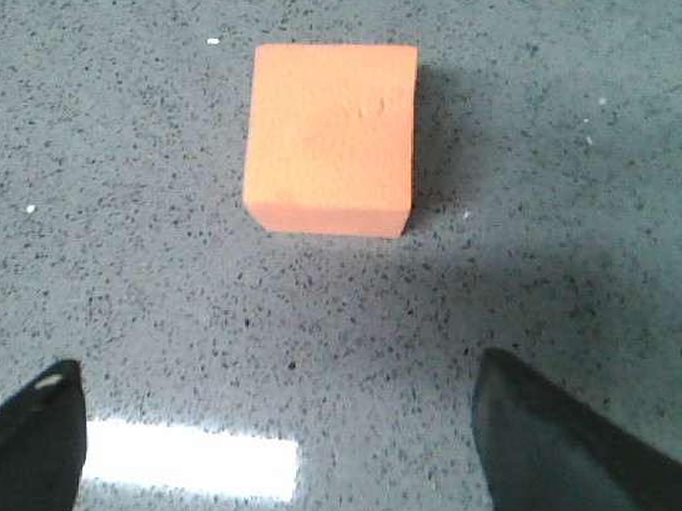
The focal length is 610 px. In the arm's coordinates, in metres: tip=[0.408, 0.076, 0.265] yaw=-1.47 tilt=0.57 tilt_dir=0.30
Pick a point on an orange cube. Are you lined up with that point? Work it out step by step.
Orange cube: at (334, 106)
Where the gripper would land: (337, 375)
Error right in the image ≈ 0.006 m
Error up in the image ≈ 0.096 m
Image right, in the arm's axes = (cos(yaw), sin(yaw)) = (cos(-1.47), sin(-1.47)) = (0.101, -0.995)
Image up, in the arm's axes = (-sin(yaw), cos(yaw)) = (0.995, 0.101)
Move = error right × image right + error up × image up = 0.006 × (0.101, -0.995) + 0.096 × (0.995, 0.101) = (0.096, 0.004) m
New position = tip + move = (0.408, 0.076) + (0.096, 0.004) = (0.504, 0.080) m
Length of the move = √(0.096² + 0.004²) = 0.096 m
Lined up (within 0.02 m)? 0.096 ≥ 0.02, so no
